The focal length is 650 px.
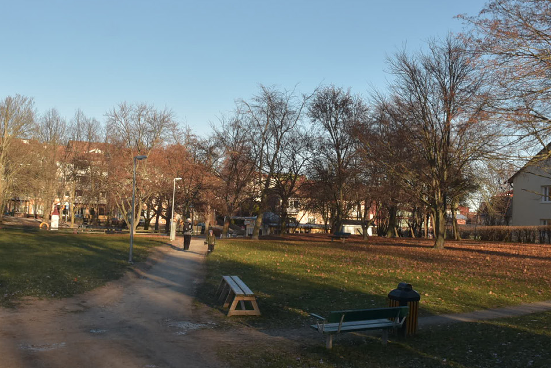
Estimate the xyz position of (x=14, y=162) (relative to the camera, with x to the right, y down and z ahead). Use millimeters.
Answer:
(-22378, -1863, 56015)

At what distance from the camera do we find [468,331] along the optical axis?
1236 centimetres

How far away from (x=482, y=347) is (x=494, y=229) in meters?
44.4

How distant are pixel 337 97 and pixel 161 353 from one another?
151 ft

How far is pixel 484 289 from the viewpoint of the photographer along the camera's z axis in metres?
18.2

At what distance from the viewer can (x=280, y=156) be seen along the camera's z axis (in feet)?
183

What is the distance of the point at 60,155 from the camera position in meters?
69.9

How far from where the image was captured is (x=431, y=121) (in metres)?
37.4

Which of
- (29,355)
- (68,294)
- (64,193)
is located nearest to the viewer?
(29,355)

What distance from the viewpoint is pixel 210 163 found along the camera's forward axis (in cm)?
5766

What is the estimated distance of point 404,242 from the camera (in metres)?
43.2

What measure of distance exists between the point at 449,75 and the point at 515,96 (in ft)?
47.5

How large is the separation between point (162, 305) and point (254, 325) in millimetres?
3226

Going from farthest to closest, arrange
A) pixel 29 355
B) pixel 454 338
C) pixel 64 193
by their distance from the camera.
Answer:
pixel 64 193 > pixel 454 338 > pixel 29 355

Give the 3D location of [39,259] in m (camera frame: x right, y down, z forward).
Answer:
(-8.32, 2.68, 22.94)

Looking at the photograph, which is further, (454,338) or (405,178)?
(405,178)

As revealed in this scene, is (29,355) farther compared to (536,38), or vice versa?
(536,38)

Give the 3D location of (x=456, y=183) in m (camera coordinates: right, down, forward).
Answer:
(10.34, -0.02, 37.11)

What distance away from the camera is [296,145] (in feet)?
185

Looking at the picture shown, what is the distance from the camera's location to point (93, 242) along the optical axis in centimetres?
3515

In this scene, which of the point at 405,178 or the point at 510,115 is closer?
the point at 510,115

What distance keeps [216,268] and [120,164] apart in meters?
35.3

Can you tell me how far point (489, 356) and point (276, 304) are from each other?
248 inches
